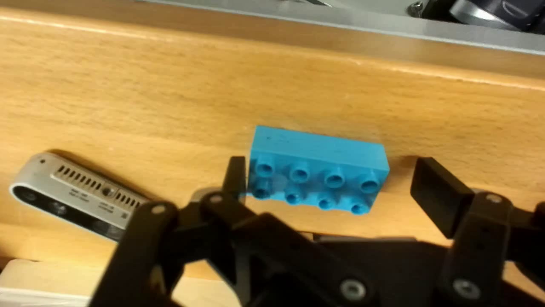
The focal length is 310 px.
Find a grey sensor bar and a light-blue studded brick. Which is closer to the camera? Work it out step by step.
Grey sensor bar: pixel (80, 194), depth ≈ 17.9 cm
Light-blue studded brick: pixel (319, 149), depth ≈ 14.9 cm
Compare the depths: 14.9 < 17.9
Closer: light-blue studded brick
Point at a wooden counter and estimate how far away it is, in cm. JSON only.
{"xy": [170, 85], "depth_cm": 14.6}
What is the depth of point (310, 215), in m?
0.201
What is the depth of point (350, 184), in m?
0.148
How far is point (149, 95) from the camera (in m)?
0.151
